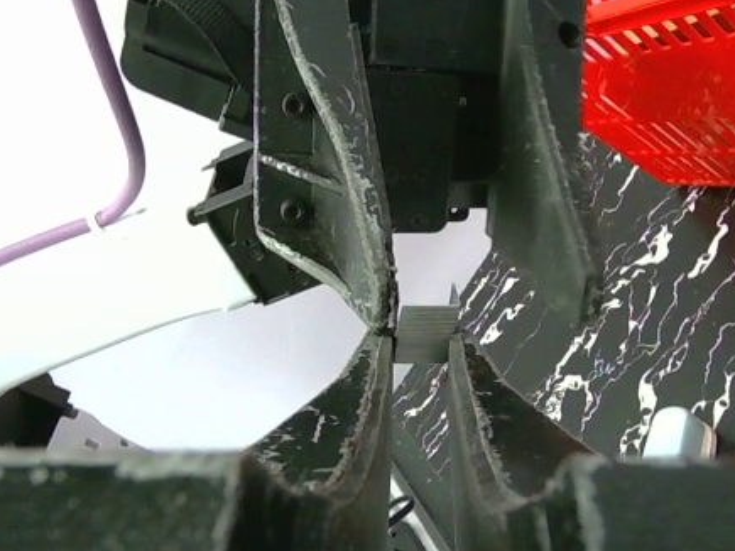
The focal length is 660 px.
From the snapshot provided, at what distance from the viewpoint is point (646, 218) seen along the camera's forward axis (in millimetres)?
588

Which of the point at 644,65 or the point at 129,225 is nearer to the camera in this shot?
the point at 129,225

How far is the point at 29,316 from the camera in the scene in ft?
1.089

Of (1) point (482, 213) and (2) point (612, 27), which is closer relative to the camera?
(2) point (612, 27)

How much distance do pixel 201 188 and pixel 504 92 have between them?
17.9 centimetres

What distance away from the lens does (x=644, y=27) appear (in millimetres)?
361

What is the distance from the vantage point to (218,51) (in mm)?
254

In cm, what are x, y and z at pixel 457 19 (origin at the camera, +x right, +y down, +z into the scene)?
(2.6, -7.4, 18.8)

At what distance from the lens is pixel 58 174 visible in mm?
658

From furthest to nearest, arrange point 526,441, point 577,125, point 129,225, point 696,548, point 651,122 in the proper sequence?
point 651,122
point 129,225
point 577,125
point 526,441
point 696,548

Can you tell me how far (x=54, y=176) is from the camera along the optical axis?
658 millimetres

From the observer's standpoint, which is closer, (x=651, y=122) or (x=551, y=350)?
(x=651, y=122)

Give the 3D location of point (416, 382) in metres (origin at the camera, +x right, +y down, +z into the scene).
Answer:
(0.058, 0.124, 0.767)

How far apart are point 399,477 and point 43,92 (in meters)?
0.510

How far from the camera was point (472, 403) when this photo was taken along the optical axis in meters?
0.097

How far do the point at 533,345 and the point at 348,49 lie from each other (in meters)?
0.513

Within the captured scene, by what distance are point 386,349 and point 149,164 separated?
2.034ft

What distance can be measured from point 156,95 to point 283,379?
1.865 ft

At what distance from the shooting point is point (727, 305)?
47.1 centimetres

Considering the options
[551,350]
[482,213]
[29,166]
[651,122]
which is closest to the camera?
[651,122]

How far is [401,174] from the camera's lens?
0.204 meters

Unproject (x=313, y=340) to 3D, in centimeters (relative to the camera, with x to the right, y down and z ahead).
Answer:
(-6.2, 7.7, 80.0)
